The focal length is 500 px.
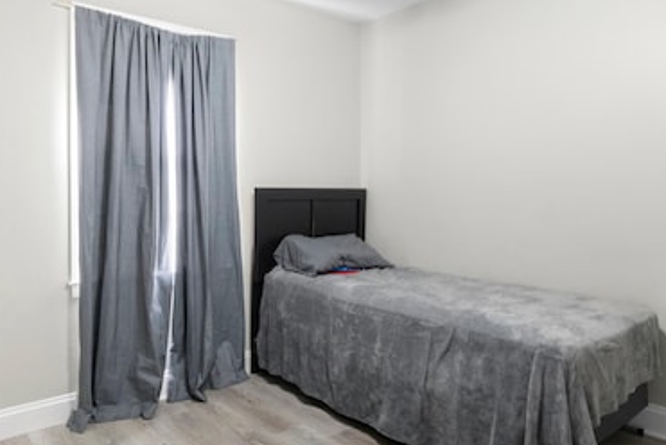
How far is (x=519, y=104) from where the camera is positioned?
2998 mm

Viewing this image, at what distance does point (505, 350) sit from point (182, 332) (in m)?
1.71

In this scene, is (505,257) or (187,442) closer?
(187,442)

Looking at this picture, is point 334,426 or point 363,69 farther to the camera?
point 363,69

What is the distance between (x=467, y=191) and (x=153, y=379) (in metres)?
2.15

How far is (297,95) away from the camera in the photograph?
3435 millimetres

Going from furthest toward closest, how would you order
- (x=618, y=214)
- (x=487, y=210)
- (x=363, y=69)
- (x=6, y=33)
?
(x=363, y=69) → (x=487, y=210) → (x=618, y=214) → (x=6, y=33)

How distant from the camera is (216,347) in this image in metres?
3.02

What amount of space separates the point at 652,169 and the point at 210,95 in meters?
2.33

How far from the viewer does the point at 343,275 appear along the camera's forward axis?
3047 mm

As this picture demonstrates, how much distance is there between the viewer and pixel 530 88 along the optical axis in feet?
9.68

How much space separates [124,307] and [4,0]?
5.29 ft

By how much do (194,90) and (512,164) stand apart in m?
1.90

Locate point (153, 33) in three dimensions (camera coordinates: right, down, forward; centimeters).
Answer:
(-99, -105, 263)

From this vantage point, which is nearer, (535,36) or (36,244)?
(36,244)

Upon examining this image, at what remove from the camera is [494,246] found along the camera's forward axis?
10.3 feet

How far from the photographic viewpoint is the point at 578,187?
9.19 ft

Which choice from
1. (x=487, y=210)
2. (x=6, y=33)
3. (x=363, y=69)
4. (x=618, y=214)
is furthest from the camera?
(x=363, y=69)

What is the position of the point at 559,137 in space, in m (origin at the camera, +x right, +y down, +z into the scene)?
(1.23, -0.48, 2.86)

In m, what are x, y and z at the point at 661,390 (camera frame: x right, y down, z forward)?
(1.53, 0.78, 2.61)

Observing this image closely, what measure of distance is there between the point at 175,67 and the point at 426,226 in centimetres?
193

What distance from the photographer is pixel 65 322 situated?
2.49 meters

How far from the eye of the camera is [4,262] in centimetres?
228
